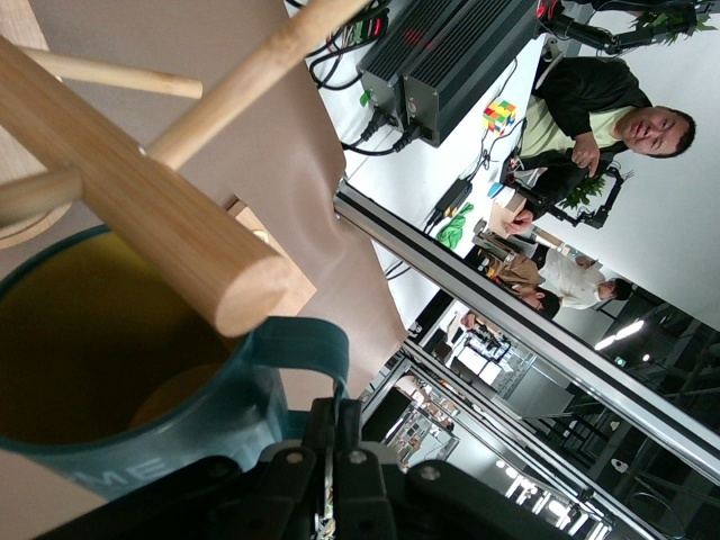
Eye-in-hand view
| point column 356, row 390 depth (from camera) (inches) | 64.1 |
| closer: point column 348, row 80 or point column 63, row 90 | point column 63, row 90 |
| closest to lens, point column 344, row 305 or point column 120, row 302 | point column 120, row 302 |
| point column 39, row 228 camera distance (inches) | 13.8 |
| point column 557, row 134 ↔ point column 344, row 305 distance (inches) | 51.3 |
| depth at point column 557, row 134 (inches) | 70.1 |
